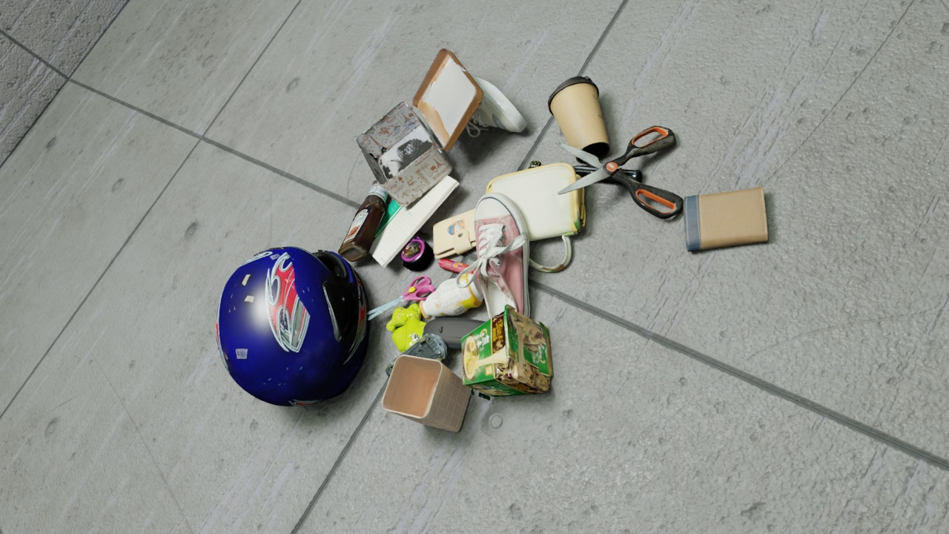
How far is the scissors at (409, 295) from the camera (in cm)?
120.9
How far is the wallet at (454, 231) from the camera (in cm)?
123.0
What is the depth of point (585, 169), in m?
1.152
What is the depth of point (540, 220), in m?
1.117
